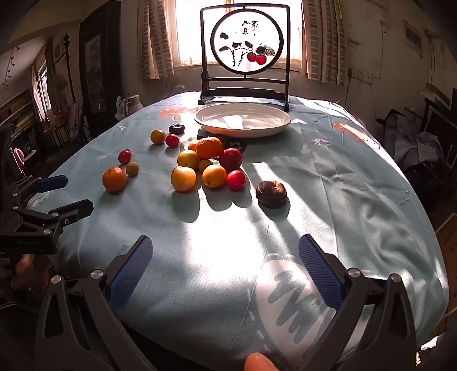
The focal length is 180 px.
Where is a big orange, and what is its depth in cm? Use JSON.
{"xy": [114, 178], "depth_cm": 25.2}
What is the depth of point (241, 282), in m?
0.143
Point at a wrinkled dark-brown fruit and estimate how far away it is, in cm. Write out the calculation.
Location: (270, 192)
Edge pixels: (255, 194), (286, 194)
Apparent size = 286 − 255 = 31 px
Actual size ≈ 4.2 cm
Depth = focal length × actual size ÷ apparent size = 180 × 4.2 ÷ 31 = 24.4 cm
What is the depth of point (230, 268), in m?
0.157
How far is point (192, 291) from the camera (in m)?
0.136
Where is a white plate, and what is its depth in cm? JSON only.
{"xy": [237, 120], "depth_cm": 47.5}
